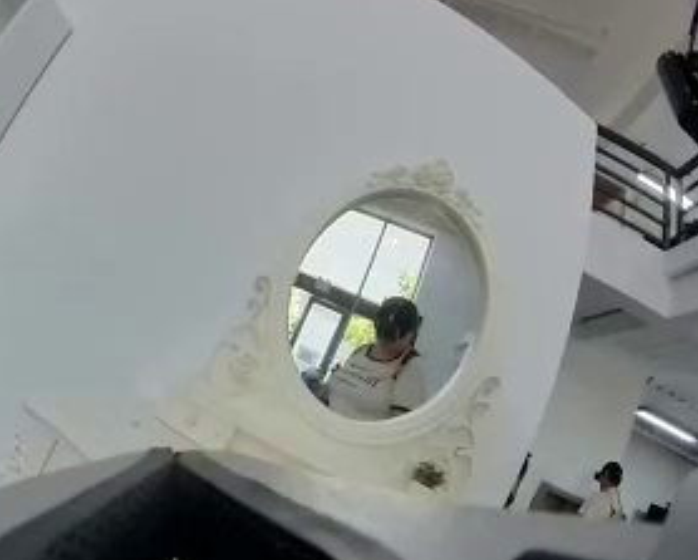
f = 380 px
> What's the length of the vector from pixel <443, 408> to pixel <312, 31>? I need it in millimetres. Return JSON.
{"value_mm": 1166}
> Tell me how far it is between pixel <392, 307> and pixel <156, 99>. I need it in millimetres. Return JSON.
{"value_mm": 958}
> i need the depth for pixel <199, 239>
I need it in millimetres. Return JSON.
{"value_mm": 943}
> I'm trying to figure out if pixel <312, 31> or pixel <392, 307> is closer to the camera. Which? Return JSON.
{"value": "pixel <392, 307>"}
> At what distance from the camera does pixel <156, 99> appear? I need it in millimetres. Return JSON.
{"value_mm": 1044}
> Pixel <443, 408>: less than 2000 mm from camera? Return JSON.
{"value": true}
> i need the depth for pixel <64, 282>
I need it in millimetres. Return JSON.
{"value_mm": 874}
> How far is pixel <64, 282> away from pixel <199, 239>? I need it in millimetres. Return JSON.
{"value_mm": 440}
